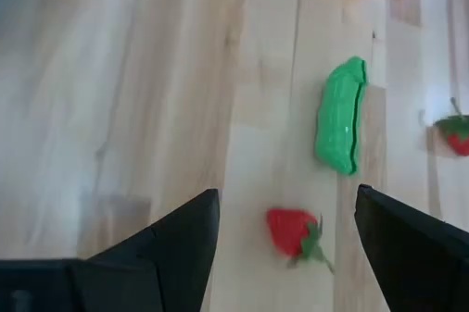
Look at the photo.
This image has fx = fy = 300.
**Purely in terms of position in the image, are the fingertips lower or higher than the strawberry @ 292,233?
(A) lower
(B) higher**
B

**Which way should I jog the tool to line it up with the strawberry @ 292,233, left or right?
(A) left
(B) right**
B

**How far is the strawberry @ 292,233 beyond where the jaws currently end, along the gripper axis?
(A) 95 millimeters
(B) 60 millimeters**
B

